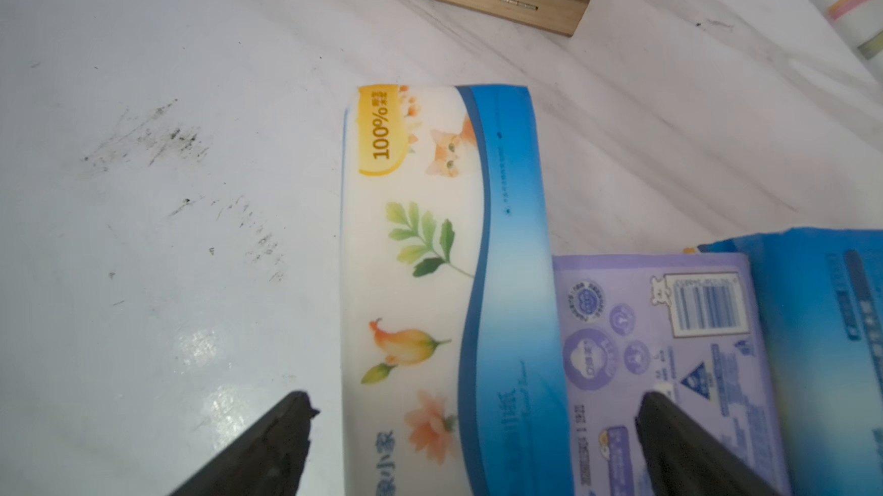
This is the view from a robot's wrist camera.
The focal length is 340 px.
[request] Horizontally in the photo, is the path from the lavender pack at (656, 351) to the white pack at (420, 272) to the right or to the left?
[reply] left
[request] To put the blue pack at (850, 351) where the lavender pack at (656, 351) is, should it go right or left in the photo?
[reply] left
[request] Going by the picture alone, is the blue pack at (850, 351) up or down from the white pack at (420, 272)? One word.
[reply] down
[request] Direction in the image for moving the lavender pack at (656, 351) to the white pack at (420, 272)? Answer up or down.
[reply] up
